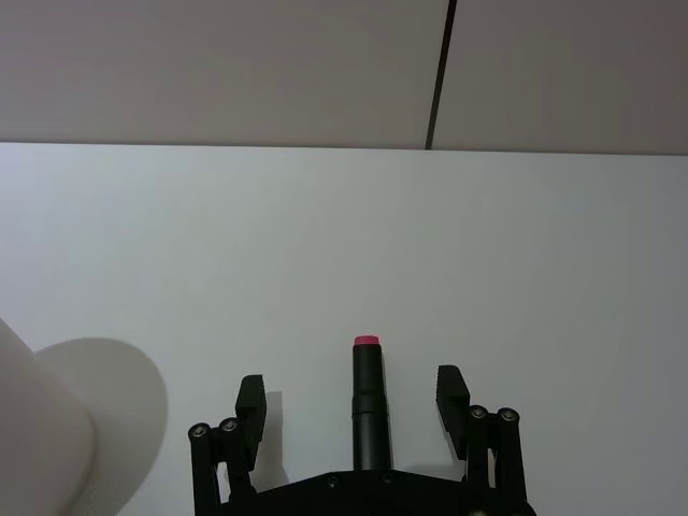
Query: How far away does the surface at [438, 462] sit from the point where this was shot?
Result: approximately 18.7 cm
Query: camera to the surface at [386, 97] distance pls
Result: approximately 28.7 cm
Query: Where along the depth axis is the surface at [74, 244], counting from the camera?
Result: approximately 27.0 cm
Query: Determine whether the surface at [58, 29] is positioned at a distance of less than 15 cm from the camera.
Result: no
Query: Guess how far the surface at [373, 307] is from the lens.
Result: approximately 23.9 cm
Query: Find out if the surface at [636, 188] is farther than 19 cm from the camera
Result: yes
